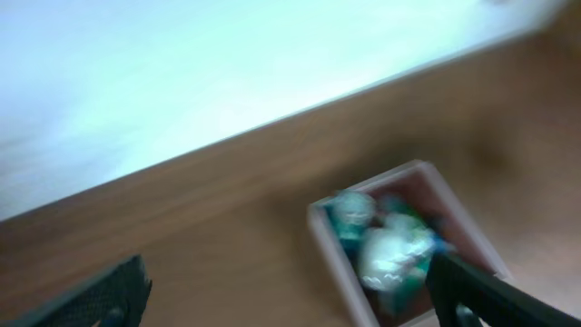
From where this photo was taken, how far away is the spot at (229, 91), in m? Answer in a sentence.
Along the camera's viewing axis, the spot at (229, 91) is 0.508 m out.
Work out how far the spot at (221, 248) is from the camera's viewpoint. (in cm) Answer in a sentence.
The spot at (221, 248) is at a depth of 50.7 cm.
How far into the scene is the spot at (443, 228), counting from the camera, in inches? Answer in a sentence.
Relative to the camera, the spot at (443, 228) sits at a depth of 18.6 in.
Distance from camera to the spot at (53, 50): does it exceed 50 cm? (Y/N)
N
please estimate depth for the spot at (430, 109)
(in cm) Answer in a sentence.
In camera coordinates, the spot at (430, 109) has a depth of 62.9 cm.
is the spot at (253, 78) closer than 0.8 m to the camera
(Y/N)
Y
